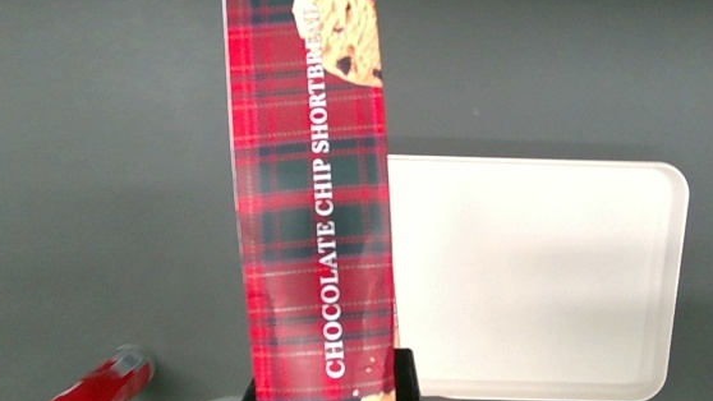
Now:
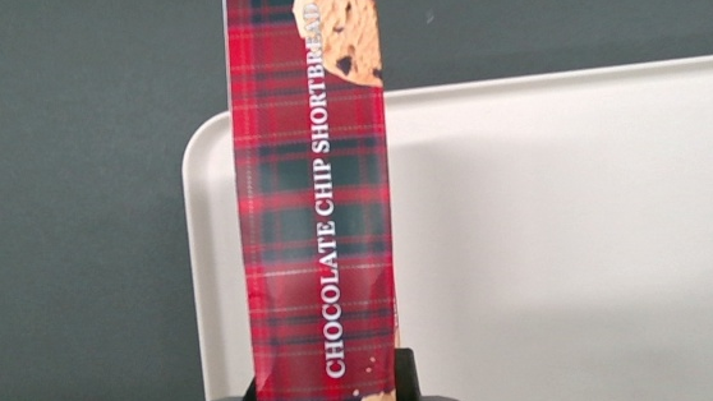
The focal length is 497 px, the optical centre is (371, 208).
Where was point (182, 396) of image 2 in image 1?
hidden
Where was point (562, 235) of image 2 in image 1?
[540, 251]
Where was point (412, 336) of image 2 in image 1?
[448, 291]
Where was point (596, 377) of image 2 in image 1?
[540, 327]
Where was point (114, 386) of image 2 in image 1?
hidden
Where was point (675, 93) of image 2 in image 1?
[621, 185]
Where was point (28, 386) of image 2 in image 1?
[233, 283]
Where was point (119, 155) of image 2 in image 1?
hidden
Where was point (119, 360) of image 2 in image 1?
hidden
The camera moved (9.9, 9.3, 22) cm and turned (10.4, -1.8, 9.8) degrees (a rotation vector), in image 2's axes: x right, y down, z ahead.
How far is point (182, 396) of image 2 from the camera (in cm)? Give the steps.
Same point in image 1: hidden, so can't triangulate
Estimated depth: about 29.9 cm
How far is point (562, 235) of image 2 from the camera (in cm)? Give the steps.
Same point in image 1: (540, 251)
Lens distortion: small
Corrected for the turn = (540, 251) rotated by (-10.4, 1.8, -9.8) degrees = (576, 312)
Disparity in y = 312 - 235 = 77 px
Pixels from centre = 312 - 208 = 104 px
Depth = (focal length * move down - pixels from centre * move ahead) / disparity = (497 * 9.3 - 104 * 22) / 77 = (4622.1 - 2288) / 77 = 2334.1 / 77 = 30.3 cm
